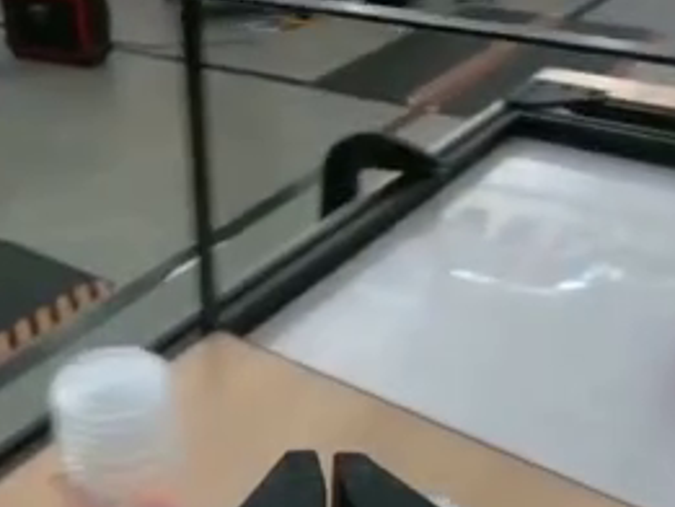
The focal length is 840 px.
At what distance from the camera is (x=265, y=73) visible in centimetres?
340.9

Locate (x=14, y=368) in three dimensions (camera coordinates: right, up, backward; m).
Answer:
(-0.691, -0.243, -1.716)

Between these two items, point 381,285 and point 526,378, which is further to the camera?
point 381,285

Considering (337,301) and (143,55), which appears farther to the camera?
(143,55)

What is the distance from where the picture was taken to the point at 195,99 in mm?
305

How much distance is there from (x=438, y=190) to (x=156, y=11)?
12.662 feet

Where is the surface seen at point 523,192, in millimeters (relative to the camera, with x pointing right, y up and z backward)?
(118, 38, -565)

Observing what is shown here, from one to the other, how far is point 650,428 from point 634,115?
1.139ft

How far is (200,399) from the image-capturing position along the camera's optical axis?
1.000 feet

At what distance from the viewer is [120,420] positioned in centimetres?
20.8

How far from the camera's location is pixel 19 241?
87.05 inches

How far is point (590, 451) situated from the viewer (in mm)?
349

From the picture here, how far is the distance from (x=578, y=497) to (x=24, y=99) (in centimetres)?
325.4

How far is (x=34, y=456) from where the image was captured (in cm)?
27.2

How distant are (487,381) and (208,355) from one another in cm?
13.5

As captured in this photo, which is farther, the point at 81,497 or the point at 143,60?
the point at 143,60

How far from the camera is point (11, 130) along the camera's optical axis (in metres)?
2.915

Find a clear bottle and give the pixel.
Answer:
(120, 464)
